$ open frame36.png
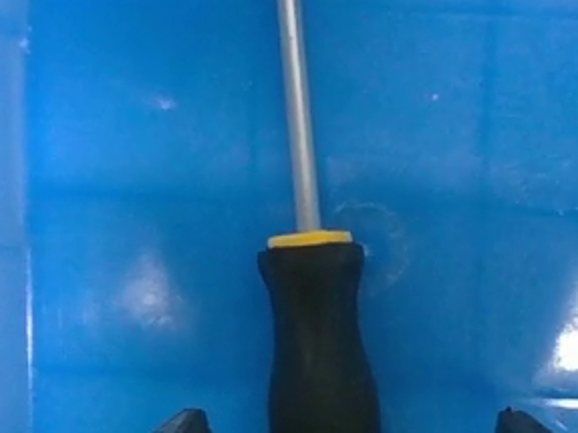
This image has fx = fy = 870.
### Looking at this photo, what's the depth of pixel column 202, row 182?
0.161 metres

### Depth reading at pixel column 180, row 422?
0.133 metres

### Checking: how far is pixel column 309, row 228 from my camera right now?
0.154 metres

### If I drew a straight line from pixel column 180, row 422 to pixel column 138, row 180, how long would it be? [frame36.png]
0.049 metres

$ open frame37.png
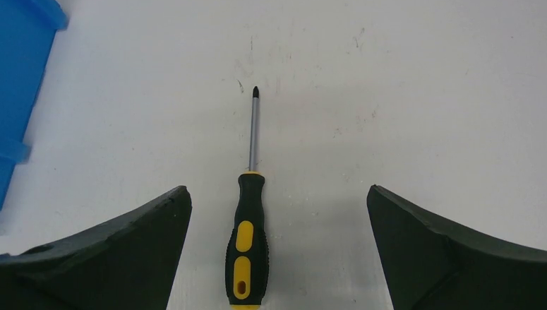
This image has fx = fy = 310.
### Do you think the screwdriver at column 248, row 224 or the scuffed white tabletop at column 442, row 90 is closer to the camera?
the screwdriver

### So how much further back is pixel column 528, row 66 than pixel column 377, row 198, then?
0.084 metres

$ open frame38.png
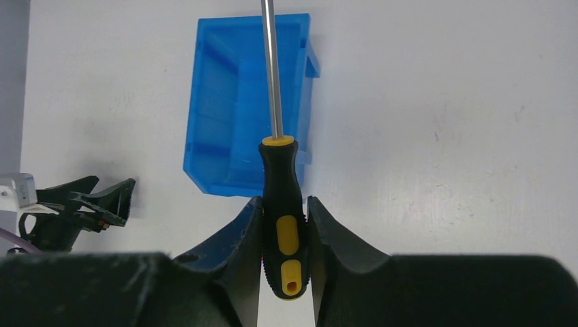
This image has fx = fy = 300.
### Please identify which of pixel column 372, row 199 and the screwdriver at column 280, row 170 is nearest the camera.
the screwdriver at column 280, row 170

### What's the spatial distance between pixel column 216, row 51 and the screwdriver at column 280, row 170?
0.352 metres

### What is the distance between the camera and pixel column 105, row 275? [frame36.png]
0.163 metres

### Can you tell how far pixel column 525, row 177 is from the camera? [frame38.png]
0.382 metres

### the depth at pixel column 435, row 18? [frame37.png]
0.246 metres

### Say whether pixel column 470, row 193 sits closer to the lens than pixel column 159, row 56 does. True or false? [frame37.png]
true

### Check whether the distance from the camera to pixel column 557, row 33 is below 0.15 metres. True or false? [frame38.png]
false

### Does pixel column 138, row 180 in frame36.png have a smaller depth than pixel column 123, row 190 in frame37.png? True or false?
true

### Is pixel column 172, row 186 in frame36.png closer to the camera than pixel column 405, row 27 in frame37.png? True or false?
true

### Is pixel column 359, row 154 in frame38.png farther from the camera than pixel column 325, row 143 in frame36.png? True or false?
true

